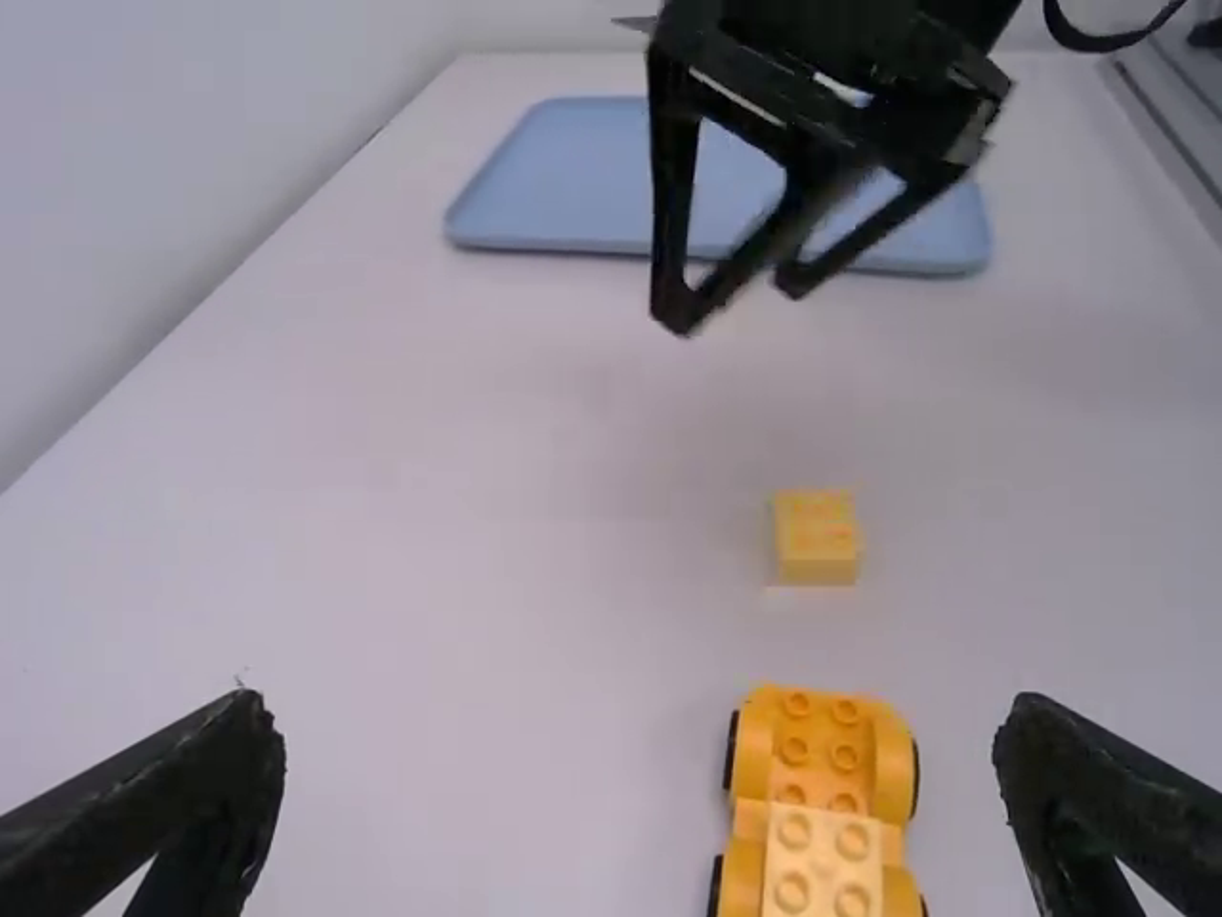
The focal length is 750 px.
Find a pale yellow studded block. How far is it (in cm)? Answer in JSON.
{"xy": [816, 533], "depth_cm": 30.9}
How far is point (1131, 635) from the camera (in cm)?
28.9
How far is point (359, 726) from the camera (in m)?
0.281
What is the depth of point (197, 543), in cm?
35.1
